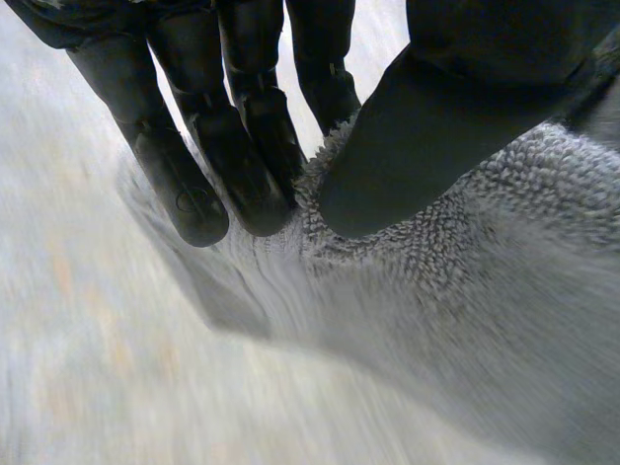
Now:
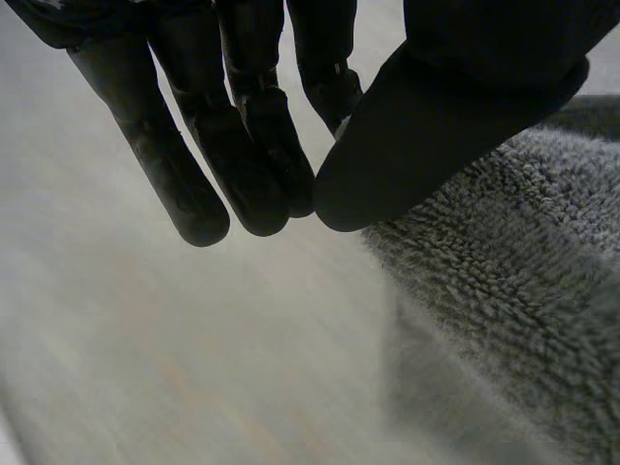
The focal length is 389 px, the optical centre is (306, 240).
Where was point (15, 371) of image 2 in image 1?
out of view
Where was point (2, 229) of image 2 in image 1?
out of view
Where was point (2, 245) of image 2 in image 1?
out of view
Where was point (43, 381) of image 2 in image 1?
out of view
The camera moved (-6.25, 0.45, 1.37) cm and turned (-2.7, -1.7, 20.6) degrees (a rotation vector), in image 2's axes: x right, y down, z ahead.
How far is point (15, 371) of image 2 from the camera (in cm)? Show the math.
Same point in image 1: out of view, so can't triangulate
Estimated depth ≈ 56.4 cm
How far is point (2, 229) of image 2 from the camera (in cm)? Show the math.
Same point in image 1: out of view, so can't triangulate
Estimated depth ≈ 63.7 cm
